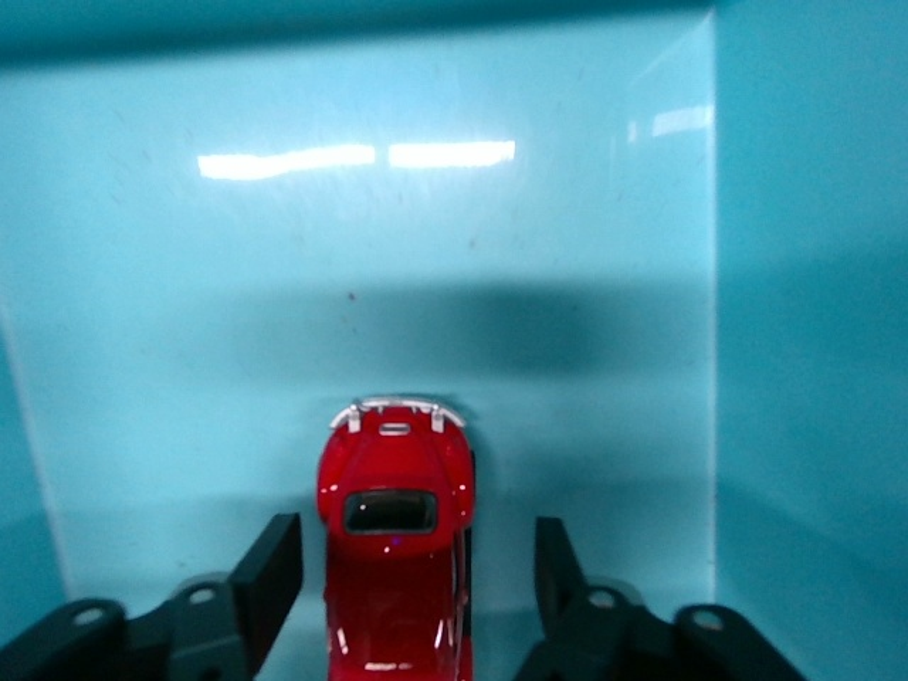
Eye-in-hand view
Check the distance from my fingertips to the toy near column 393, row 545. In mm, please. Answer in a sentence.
From the fingertips, the distance to the toy near column 393, row 545 comes to 29 mm.
